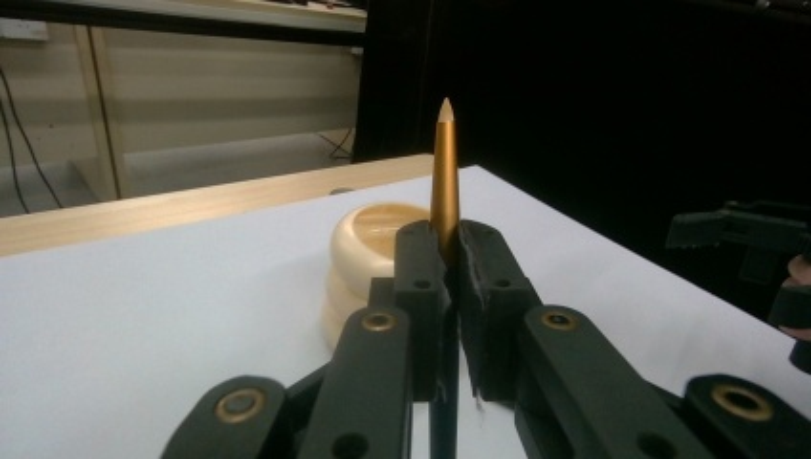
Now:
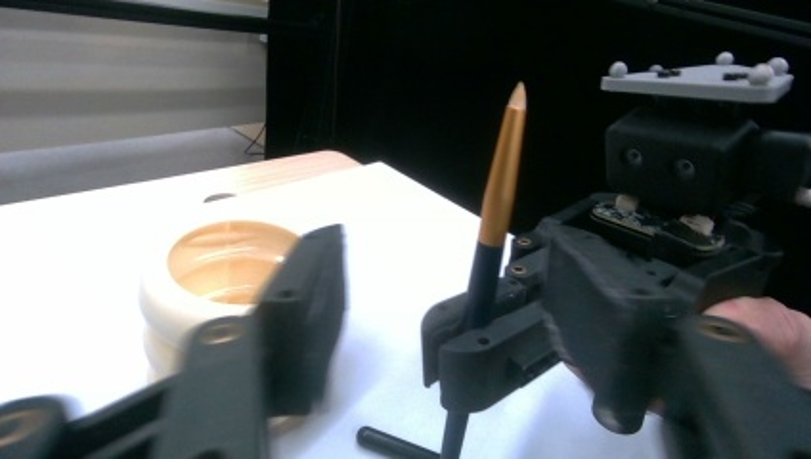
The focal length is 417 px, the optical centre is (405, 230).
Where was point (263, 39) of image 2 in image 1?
[356, 51]
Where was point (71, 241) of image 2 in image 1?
[242, 219]
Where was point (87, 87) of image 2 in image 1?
[207, 96]
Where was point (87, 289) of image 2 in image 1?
[260, 256]
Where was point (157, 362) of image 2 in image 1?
[338, 308]
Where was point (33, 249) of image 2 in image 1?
[218, 224]
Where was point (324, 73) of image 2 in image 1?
[411, 83]
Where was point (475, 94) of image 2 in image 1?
[562, 103]
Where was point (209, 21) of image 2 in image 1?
[315, 37]
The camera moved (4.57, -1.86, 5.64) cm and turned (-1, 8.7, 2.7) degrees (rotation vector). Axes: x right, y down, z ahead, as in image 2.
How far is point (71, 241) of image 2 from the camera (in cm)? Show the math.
Same point in image 1: (242, 219)
Lens distortion: small
With the camera's turn undone = (242, 219) rotated by (1, -8.7, -2.7) degrees = (163, 220)
Parallax in x = 163 - 71 = 92 px
Pixels from centre = 163 - 405 = -242 px
Depth = (focal length * move right - pixels from centre * move ahead) / parallax = (417 * 4.57 - (-242) * 5.64) / 92 = (1905.69 - (-1364.88)) / 92 = 3270.57 / 92 = 35.5 cm
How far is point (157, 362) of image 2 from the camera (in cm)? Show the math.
Same point in image 1: (338, 308)
Lens distortion: small
With the camera's turn undone = (338, 308) rotated by (1, -8.7, -2.7) degrees = (275, 308)
Parallax in x = 275 - 157 = 118 px
Pixels from centre = 275 - 405 = -130 px
Depth = (focal length * move right - pixels from centre * move ahead) / parallax = (417 * 4.57 - (-130) * 5.64) / 118 = (1905.69 - (-733.2)) / 118 = 2638.89 / 118 = 22.4 cm
